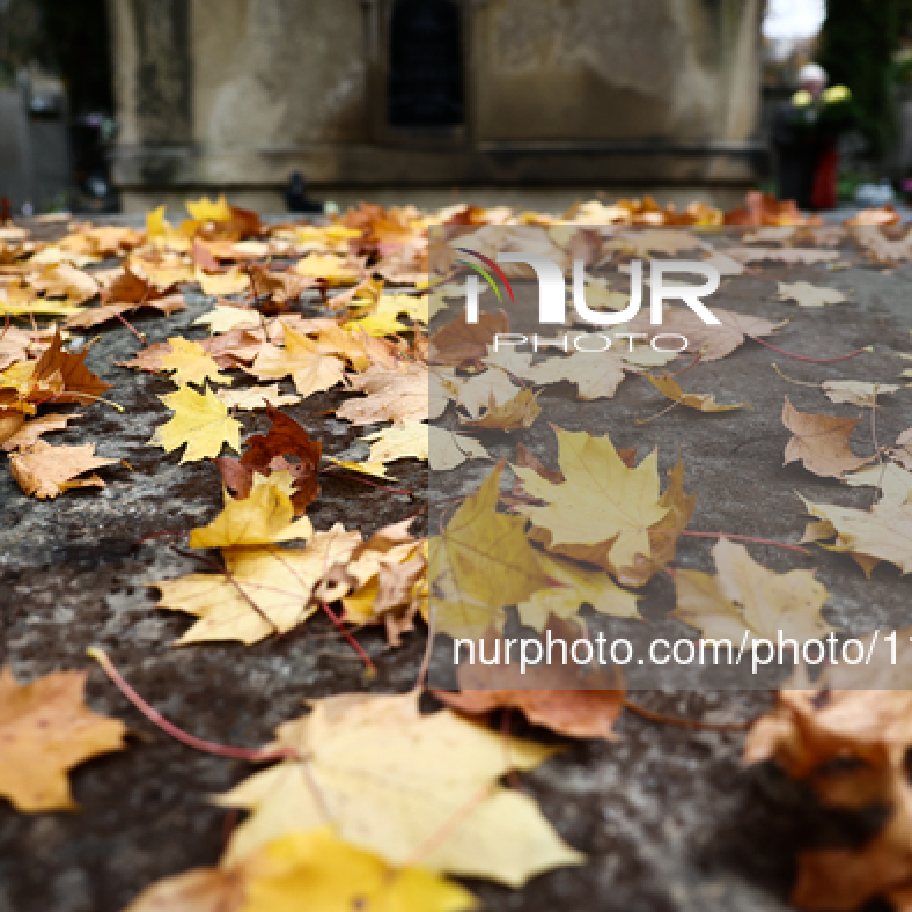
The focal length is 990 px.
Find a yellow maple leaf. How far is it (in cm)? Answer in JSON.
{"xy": [387, 802], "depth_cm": 31.0}
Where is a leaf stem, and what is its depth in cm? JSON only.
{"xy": [172, 727], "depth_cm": 33.8}
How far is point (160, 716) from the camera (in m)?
0.343
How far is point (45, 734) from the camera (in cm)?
33.0
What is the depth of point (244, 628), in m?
0.379
